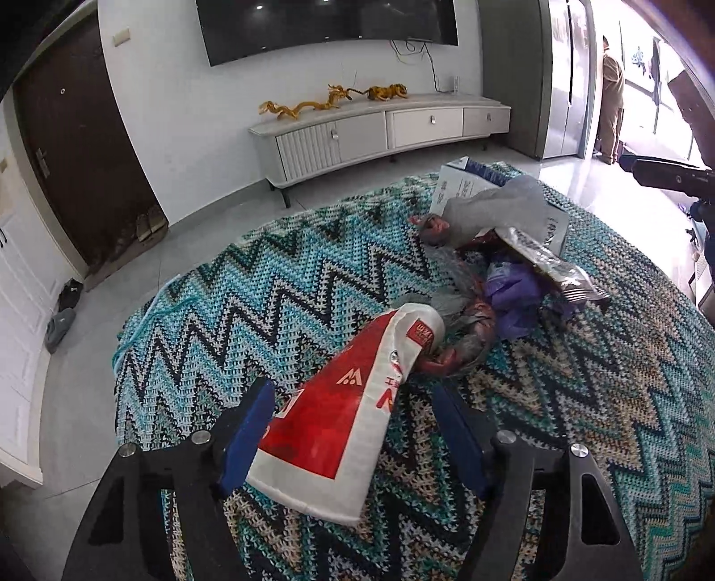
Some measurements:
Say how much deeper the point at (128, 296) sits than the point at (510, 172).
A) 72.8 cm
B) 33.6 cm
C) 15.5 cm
A
